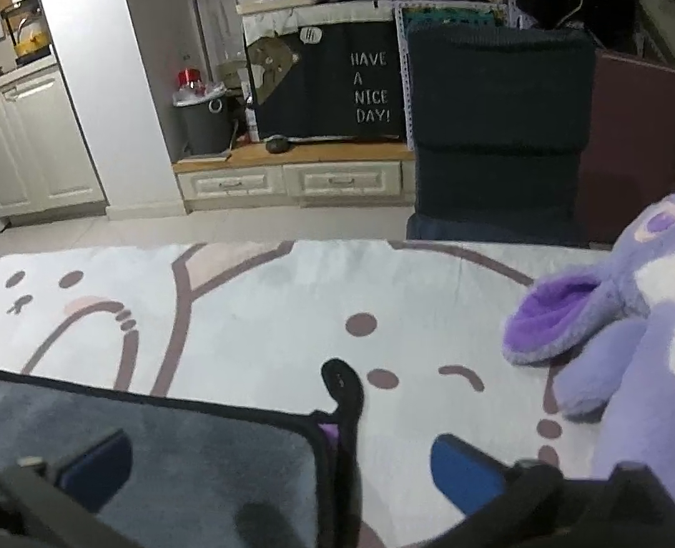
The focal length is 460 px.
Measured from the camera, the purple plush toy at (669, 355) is 16.8 cm away.
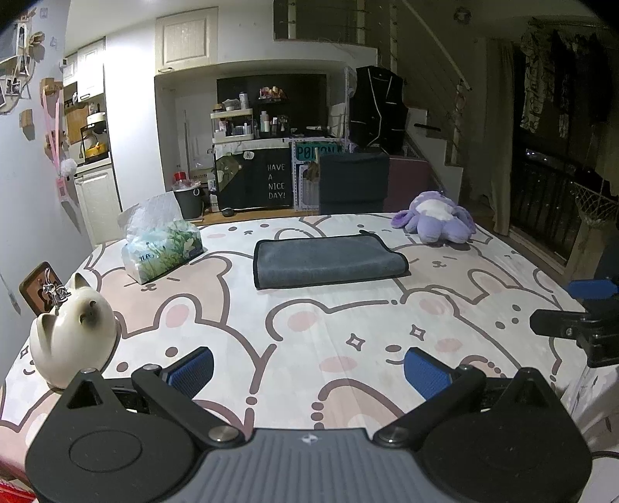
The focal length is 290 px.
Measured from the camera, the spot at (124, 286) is 52.9 cm away.
